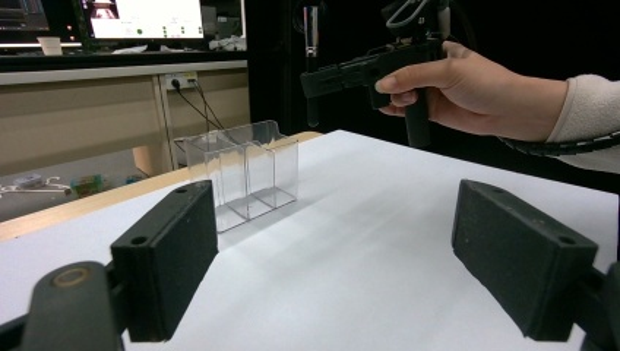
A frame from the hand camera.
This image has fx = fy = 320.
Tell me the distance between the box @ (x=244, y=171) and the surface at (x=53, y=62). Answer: I get 114.2 centimetres.
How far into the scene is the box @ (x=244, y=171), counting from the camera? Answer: I'd say 35.7 centimetres.
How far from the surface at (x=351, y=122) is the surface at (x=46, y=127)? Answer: Roughly 117.9 centimetres in a straight line.
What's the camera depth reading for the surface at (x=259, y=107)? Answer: The surface at (x=259, y=107) sits about 134.6 centimetres away.
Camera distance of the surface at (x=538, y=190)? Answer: Somewhere near 49.3 centimetres.
